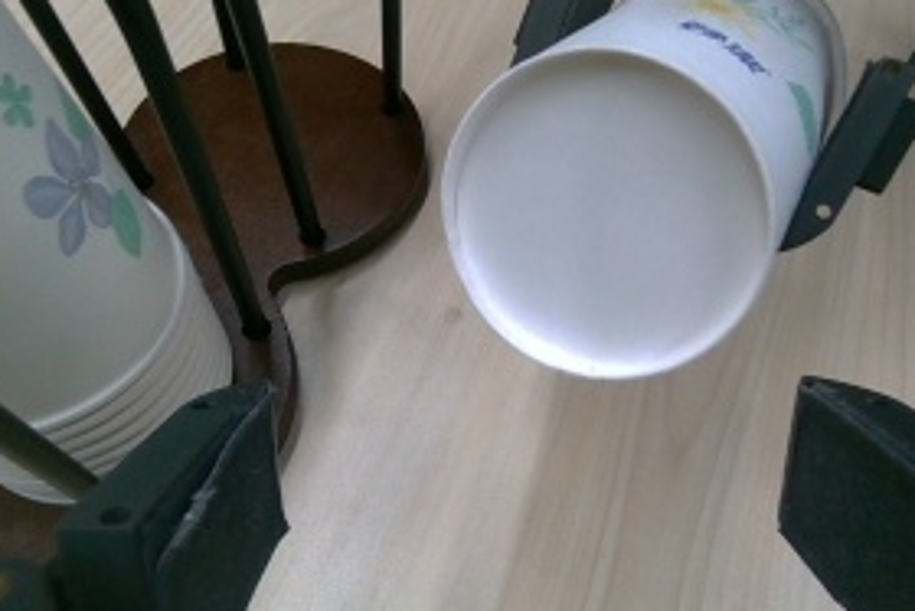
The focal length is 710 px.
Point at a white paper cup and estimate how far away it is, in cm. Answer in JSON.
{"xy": [635, 148], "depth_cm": 10.4}
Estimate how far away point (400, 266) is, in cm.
24.0
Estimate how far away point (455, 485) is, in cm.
20.4
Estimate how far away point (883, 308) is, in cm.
23.8
